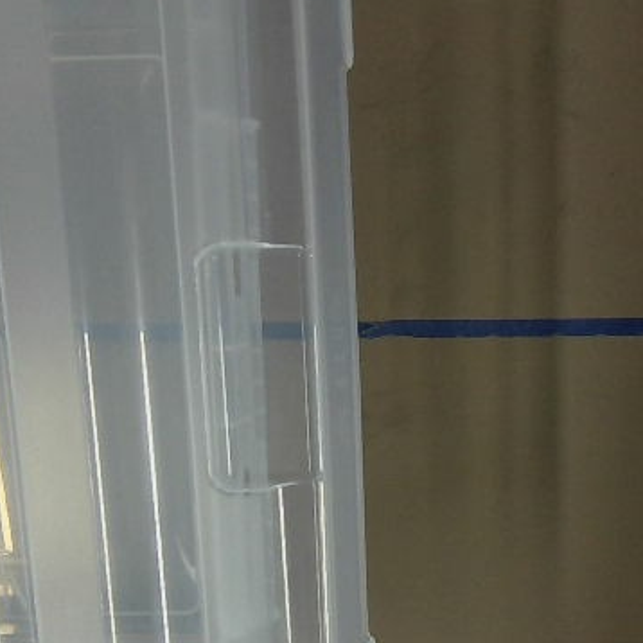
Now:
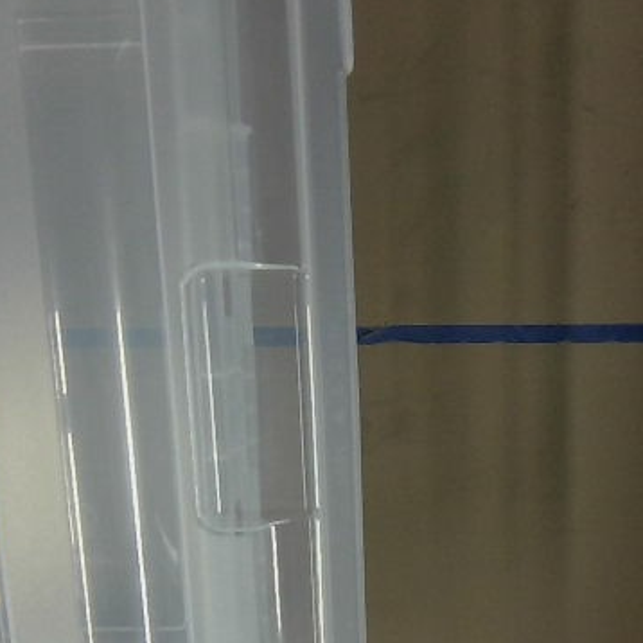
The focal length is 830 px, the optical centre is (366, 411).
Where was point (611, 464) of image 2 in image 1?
[602, 452]
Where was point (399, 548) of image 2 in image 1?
[402, 534]
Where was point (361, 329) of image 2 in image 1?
[362, 323]
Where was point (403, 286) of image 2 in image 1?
[403, 284]
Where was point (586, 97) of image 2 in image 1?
[572, 108]
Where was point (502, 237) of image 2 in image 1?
[495, 238]
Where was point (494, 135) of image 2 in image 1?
[487, 143]
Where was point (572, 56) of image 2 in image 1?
[558, 70]
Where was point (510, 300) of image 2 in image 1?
[504, 297]
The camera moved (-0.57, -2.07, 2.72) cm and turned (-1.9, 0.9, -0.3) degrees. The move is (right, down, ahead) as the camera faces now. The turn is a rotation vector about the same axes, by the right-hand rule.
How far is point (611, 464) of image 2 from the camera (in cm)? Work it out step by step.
In image 1: (602, 452)
Lens distortion: small
With the camera's turn undone = (602, 452) rotated by (1.9, -0.9, 0.3) degrees = (588, 426)
Shift in y = 426 - 464 = -38 px
Pixels from centre = 426 - 411 = 15 px
Depth = (focal length · move down - pixels from centre · move ahead) / shift = (830 · (-2.07) - 15 · 2.72) / (-38) = (-1718.1 - 40.8) / (-38) = -1758.9 / (-38) = 46.3 cm
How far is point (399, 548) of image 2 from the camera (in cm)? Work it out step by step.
In image 1: (402, 534)
Lens distortion: small
With the camera's turn undone = (402, 534) rotated by (1.9, -0.9, 0.3) degrees = (388, 506)
Shift in y = 506 - 548 = -42 px
Pixels from centre = 506 - 411 = 95 px
Depth = (focal length · move down - pixels from centre · move ahead) / shift = (830 · (-2.07) - 95 · 2.72) / (-42) = (-1718.1 - 258.4) / (-42) = -1976.5 / (-42) = 47.1 cm
